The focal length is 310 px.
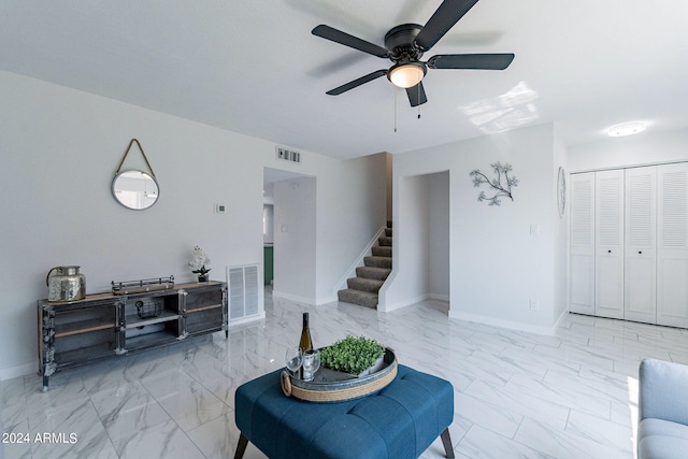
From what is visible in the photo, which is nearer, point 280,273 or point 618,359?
point 618,359

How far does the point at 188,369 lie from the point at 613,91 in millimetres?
4597

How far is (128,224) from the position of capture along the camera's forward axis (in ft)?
10.4

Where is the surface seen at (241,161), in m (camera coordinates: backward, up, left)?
(-4.12, 0.90, 1.37)

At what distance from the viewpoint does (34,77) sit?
264 cm

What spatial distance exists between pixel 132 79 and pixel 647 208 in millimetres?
6035

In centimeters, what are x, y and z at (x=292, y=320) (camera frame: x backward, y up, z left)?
(-432, -127, 71)

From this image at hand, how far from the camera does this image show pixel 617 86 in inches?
107

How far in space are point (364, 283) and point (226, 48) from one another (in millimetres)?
4185

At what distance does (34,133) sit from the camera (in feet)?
8.75

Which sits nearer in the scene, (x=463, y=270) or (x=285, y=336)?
(x=285, y=336)

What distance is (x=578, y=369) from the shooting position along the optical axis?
2754 millimetres

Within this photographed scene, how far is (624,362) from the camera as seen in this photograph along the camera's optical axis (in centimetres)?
288

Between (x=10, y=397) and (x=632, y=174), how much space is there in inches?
271

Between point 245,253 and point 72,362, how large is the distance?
2.05m

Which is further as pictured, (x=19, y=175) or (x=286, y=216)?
(x=286, y=216)

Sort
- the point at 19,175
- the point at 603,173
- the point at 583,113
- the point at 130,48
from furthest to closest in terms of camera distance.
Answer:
the point at 603,173
the point at 583,113
the point at 19,175
the point at 130,48

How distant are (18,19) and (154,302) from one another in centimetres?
239

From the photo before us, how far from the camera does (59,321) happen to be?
2.50 metres

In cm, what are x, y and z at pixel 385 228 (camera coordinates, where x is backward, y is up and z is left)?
(-665, 2, -89)

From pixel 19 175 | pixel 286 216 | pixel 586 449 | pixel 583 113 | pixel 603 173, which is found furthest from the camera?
pixel 286 216

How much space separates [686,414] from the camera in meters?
1.34

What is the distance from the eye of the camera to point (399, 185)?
5055 millimetres
